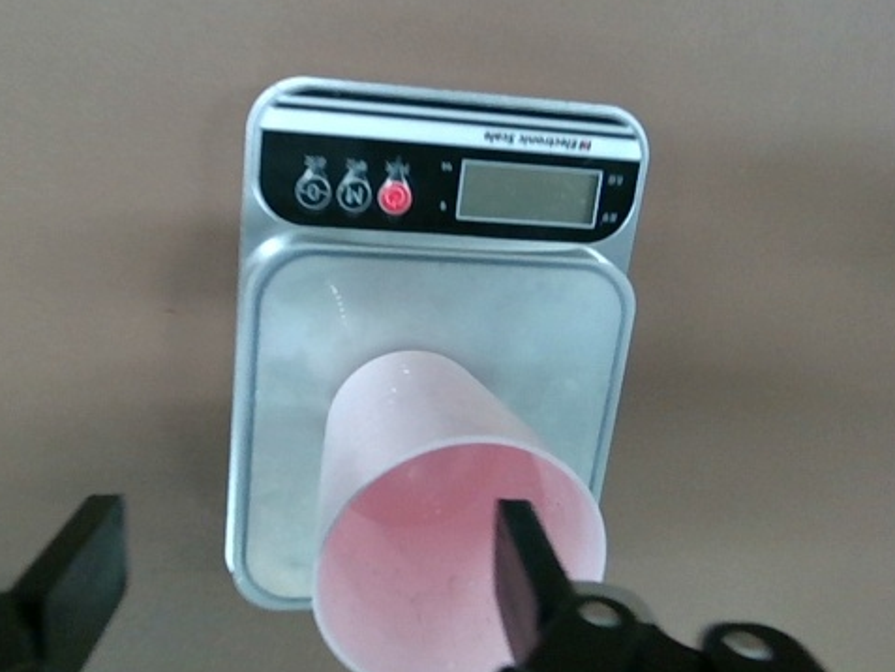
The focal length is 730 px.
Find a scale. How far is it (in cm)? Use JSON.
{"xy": [449, 222], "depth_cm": 25.6}
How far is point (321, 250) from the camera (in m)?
0.248
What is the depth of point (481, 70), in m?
0.266
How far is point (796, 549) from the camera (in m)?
0.351
